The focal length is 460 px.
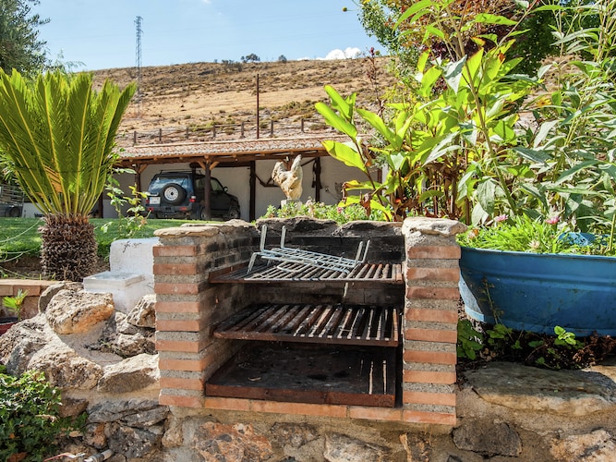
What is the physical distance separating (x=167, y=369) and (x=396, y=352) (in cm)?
119

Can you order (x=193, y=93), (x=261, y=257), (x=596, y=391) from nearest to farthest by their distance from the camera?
(x=596, y=391) < (x=261, y=257) < (x=193, y=93)

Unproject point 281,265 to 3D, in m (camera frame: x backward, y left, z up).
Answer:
(-2.44, 0.14, -0.18)

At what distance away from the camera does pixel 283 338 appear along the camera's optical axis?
1.95m

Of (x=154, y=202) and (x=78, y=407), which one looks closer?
(x=78, y=407)

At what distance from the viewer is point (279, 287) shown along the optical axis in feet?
9.04

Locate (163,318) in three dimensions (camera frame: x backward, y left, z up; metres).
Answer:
(-2.06, 0.66, -0.39)

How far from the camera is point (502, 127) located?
2374mm

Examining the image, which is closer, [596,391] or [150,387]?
[596,391]

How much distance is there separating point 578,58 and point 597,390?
6.27 feet

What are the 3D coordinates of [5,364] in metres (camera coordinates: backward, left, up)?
(-2.67, 1.79, -0.79)

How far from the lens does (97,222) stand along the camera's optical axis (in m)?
8.41

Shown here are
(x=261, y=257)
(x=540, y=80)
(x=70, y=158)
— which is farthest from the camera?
(x=70, y=158)

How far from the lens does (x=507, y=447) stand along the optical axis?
1.87m

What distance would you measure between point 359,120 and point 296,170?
28.1ft

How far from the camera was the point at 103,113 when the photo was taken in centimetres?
392

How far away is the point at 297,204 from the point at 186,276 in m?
3.87

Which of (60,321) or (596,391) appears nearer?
(596,391)

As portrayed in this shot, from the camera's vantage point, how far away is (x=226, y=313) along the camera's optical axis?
2391 mm

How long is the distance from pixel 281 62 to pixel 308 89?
1176 cm

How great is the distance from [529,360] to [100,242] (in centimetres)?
450

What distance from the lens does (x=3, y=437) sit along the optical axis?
6.90 feet

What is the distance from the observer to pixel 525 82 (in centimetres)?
237
